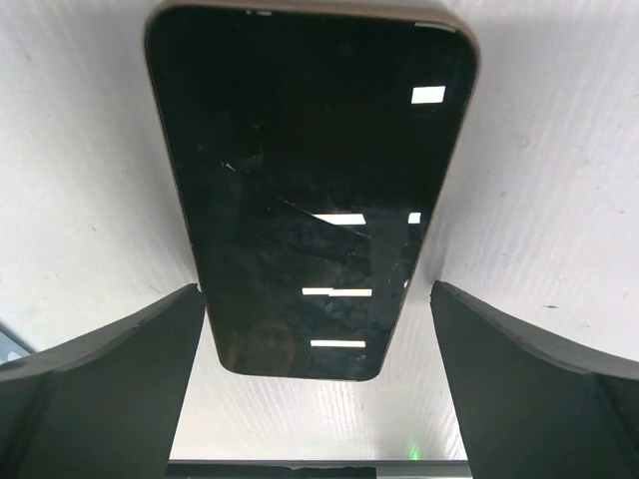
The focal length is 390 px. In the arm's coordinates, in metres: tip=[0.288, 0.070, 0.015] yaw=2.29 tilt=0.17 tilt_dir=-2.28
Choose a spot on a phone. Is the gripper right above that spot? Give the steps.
Phone: pixel (312, 115)
Spot straight below the gripper: (317, 290)
Offset right in the picture ≈ 0.000 m
Offset up in the picture ≈ 0.072 m
Picture right, in the arm's axes = (cos(yaw), sin(yaw)) = (cos(2.29), sin(2.29)) = (-0.659, 0.752)
Picture up, in the arm's axes = (-sin(yaw), cos(yaw)) = (-0.752, -0.659)
Move = offset right * picture right + offset up * picture up = 0.000 * (-0.659, 0.752) + 0.072 * (-0.752, -0.659) = (-0.054, -0.047) m
New position = tip + move = (0.288, 0.070) + (-0.054, -0.047) = (0.234, 0.023) m
Length of the move = sqrt((-0.054)^2 + (-0.047)^2) = 0.072 m
Lined up (within 0.02 m)? 0.072 >= 0.02, so no
